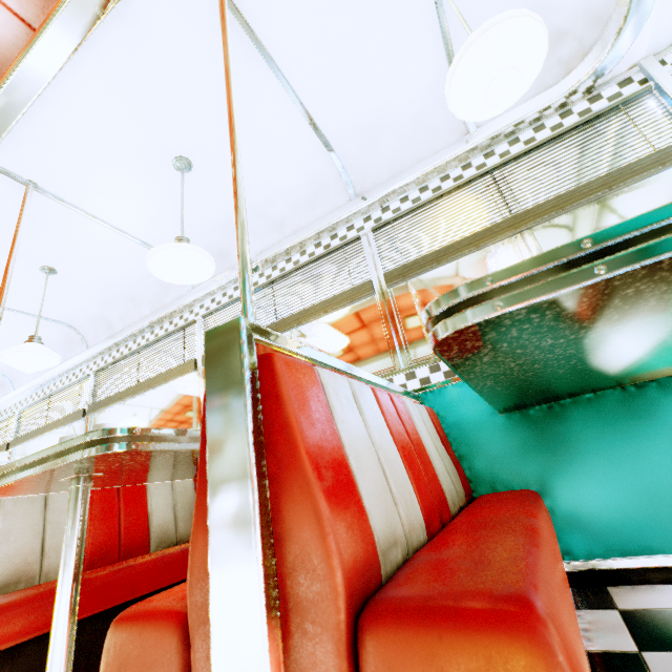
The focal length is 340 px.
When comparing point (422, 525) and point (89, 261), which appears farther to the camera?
point (89, 261)

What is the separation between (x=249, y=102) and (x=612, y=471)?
121 inches

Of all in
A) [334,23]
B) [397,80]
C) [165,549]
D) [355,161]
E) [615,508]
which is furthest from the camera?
[355,161]

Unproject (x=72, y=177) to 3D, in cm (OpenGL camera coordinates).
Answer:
(-201, 121, -257)

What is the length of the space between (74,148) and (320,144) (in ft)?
5.79

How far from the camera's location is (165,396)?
3592 millimetres

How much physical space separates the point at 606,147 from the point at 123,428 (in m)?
2.98

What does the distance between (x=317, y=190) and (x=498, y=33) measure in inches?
72.8

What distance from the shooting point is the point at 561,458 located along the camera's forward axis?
1.79 metres

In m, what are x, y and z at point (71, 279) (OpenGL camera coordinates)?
(-2.82, 0.60, -3.59)

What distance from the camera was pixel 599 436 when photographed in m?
1.74

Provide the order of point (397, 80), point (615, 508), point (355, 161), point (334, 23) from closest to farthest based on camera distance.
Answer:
point (615, 508), point (334, 23), point (397, 80), point (355, 161)

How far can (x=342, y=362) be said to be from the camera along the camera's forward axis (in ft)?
4.30

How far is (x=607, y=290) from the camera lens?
1.66ft

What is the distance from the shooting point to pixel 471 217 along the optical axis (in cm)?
244

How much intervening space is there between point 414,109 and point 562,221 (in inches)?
53.0

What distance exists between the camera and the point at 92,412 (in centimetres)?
407

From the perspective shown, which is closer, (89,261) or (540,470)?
(540,470)

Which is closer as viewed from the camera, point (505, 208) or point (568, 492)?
point (568, 492)

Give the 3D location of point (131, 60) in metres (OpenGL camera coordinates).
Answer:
(-1.20, 1.62, -1.98)

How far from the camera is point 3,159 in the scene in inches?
92.7

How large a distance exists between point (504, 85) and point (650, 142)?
1274mm

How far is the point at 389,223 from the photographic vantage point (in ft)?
8.95
